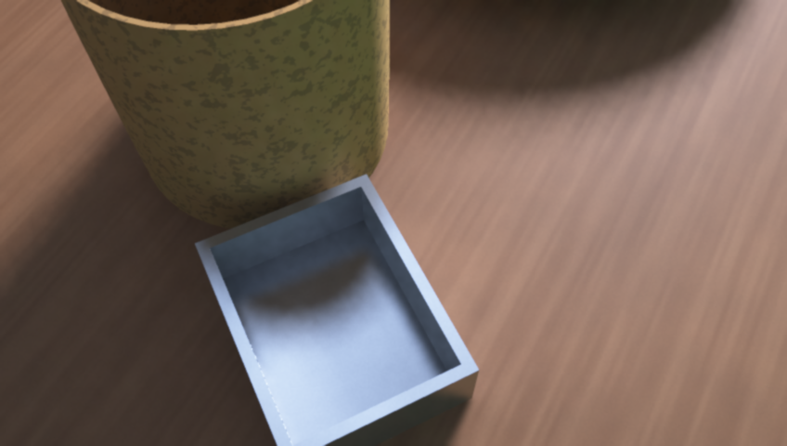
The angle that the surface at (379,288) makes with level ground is 0 degrees.
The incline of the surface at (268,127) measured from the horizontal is 90 degrees.
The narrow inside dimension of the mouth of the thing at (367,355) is 6 centimeters.
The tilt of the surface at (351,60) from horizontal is 90 degrees.
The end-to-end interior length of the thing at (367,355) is 8 centimeters.
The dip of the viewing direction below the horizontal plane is 59 degrees.
